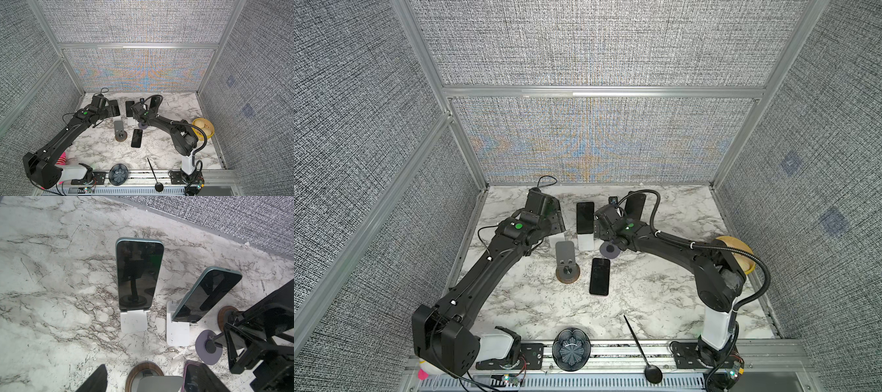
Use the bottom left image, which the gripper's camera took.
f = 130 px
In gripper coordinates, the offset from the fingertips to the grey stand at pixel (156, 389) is 0.009 metres right, 0.113 metres down and 0.050 metres forward.
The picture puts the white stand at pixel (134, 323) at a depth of 0.306 metres.
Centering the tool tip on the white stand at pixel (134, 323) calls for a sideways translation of 0.040 metres left.
